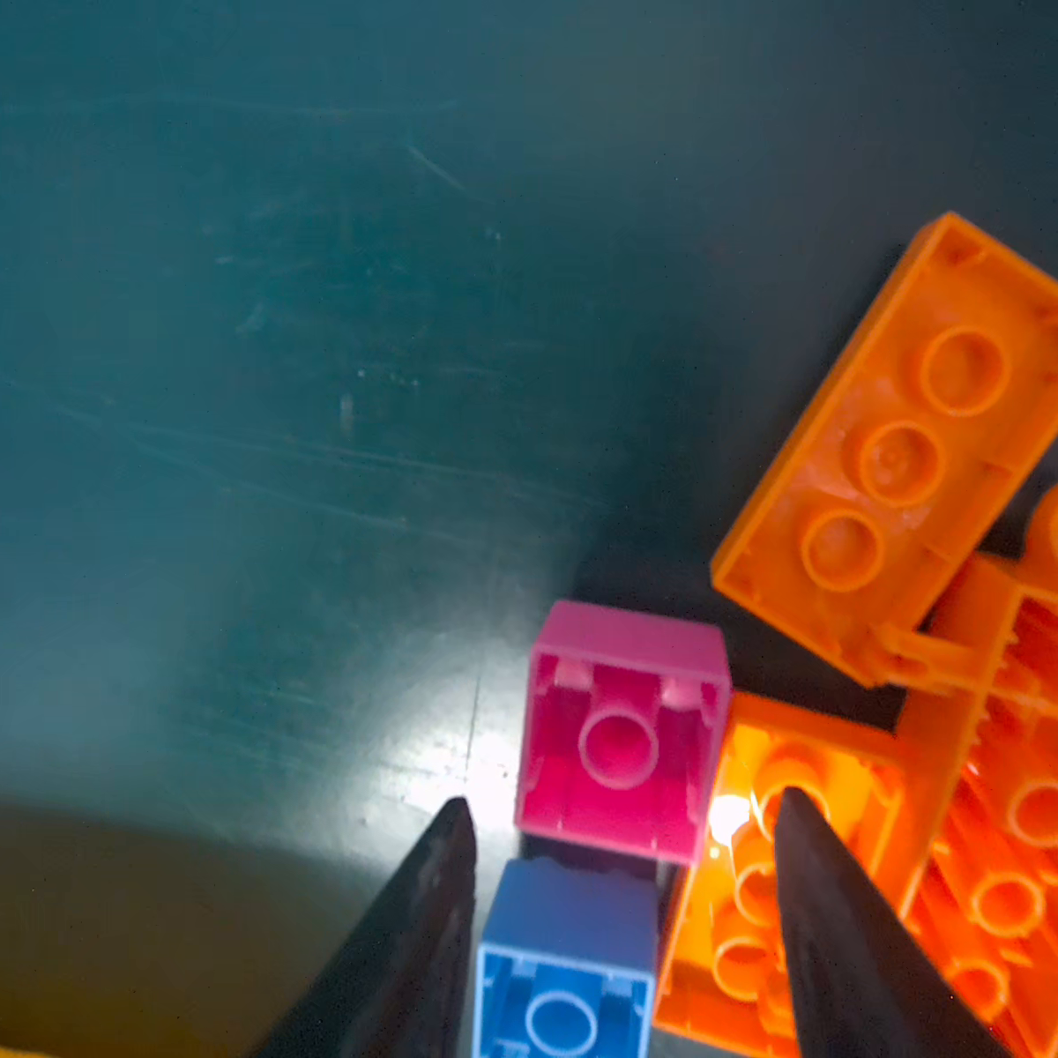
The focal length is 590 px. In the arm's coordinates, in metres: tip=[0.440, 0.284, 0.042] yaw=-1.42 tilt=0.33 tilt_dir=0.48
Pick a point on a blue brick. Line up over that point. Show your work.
Blue brick: pixel (564, 997)
Where the gripper would land: (607, 808)
Gap right in the picture ≈ -0.009 m
Gap up in the picture ≈ -0.037 m
Picture right, in the arm's axes = (cos(yaw), sin(yaw)) = (cos(-1.42), sin(-1.42)) = (0.150, -0.989)
Picture up, in the arm's axes = (-sin(yaw), cos(yaw)) = (0.989, 0.150)
Move = gap right * picture right + gap up * picture up = -0.009 * (0.150, -0.989) + (-0.037) * (0.989, 0.150) = (-0.038, 0.003) m
New position = tip + move = (0.440, 0.284) + (-0.038, 0.003) = (0.402, 0.287) m
Length of the move = sqrt((-0.038)^2 + 0.003^2) = 0.038 m
Lined up already (within 0.02 m)? 0.038 >= 0.02, so no
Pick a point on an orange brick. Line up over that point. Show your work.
Orange brick: pixel (975, 358)
Where the gripper would land: (607, 808)
Gap right in the picture ≈ 0.058 m
Gap up in the picture ≈ 0.068 m
Picture right, in the arm's axes = (cos(yaw), sin(yaw)) = (cos(-1.42), sin(-1.42)) = (0.150, -0.989)
Picture up, in the arm's axes = (-sin(yaw), cos(yaw)) = (0.989, 0.150)
Move = gap right * picture right + gap up * picture up = 0.058 * (0.150, -0.989) + 0.068 * (0.989, 0.150) = (0.076, -0.047) m
New position = tip + move = (0.440, 0.284) + (0.076, -0.047) = (0.516, 0.237) m
Length of the move = sqrt(0.076^2 + (-0.047)^2) = 0.089 m
Lined up already (within 0.02 m)? 0.089 >= 0.02, so no
